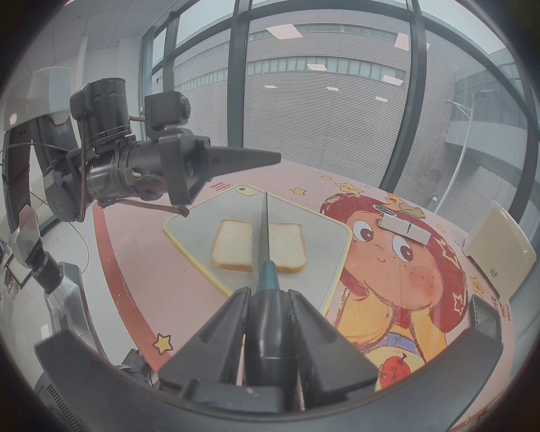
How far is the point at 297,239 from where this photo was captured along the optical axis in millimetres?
192

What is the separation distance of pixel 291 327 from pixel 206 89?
2.12 m

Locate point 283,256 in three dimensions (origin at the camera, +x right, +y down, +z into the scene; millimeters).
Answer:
(18, 46, 168)

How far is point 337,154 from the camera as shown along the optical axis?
1.07 m

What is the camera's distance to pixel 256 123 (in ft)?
4.21

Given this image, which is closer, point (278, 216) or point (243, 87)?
point (278, 216)

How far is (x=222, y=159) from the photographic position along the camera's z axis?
0.431ft

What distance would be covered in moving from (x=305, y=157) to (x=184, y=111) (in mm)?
1266

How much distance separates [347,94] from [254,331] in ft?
4.37

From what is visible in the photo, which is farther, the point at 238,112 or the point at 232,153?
the point at 238,112

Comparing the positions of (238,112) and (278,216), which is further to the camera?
(238,112)

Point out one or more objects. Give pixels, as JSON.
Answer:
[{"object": "knife", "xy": [263, 222]}]

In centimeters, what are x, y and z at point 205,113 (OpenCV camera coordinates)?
(-77.5, -127.2, 150.3)

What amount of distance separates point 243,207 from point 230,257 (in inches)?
4.59

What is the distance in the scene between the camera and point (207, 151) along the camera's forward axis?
0.408 ft

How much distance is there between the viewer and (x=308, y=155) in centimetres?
119.9

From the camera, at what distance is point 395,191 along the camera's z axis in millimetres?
868

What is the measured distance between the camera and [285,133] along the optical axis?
1.20 m
